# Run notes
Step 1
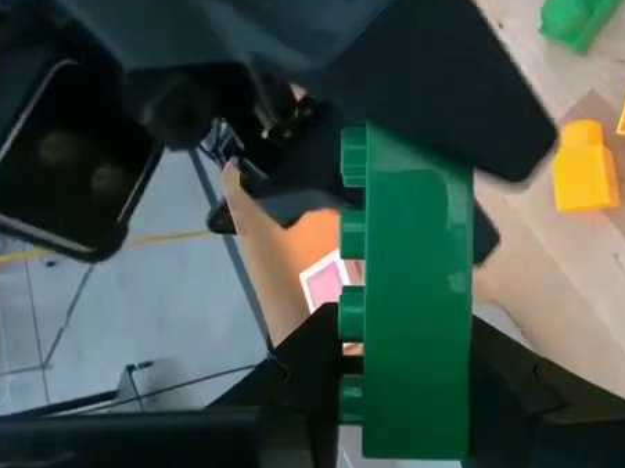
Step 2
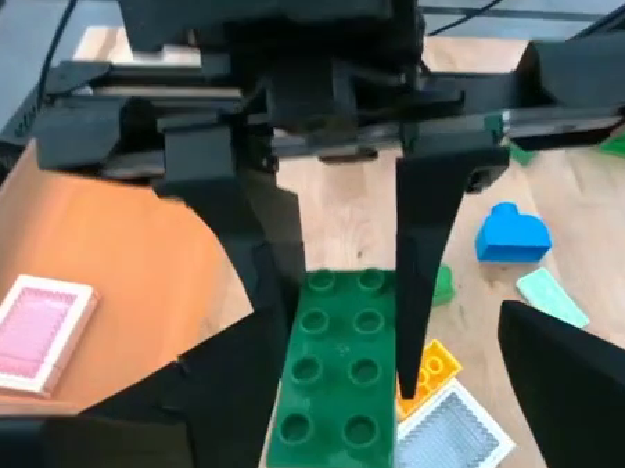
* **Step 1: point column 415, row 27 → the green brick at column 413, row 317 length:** 1.9 inches
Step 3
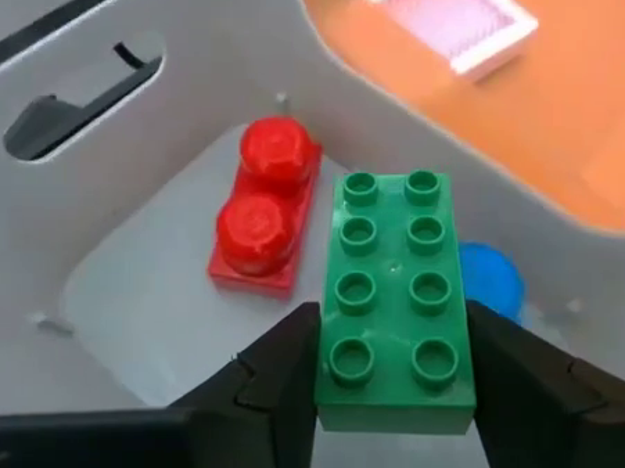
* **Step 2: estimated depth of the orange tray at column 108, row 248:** 17.6 inches
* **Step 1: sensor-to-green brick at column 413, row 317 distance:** 3.1 inches
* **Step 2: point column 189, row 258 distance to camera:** 17.3 inches
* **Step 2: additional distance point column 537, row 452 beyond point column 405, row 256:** 8.3 inches
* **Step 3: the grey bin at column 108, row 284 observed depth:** 7.0 inches
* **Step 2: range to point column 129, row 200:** 18.9 inches
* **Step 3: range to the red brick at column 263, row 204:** 6.0 inches
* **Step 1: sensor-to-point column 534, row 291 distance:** 12.7 inches
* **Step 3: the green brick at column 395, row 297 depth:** 3.7 inches
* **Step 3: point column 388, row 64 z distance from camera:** 6.7 inches
